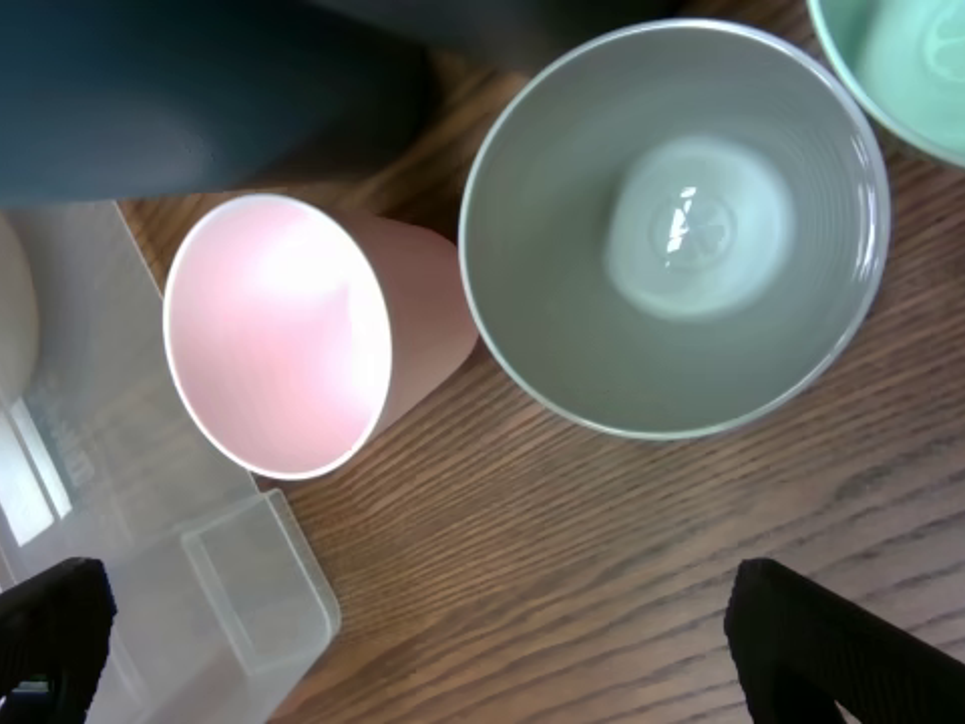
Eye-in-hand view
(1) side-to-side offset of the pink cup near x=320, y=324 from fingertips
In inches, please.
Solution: 1.2 in left to line up with the pink cup near x=320, y=324.
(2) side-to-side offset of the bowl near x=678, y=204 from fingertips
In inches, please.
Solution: 3.1 in right to line up with the bowl near x=678, y=204.
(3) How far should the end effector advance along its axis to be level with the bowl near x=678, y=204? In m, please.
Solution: Around 0.121 m forward.
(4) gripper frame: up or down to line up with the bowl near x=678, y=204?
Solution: For pointing at the bowl near x=678, y=204, the required vertical shift in the tool frame is up.
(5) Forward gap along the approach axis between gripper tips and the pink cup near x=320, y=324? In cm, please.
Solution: Roughly 13.5 cm ahead of the tips.
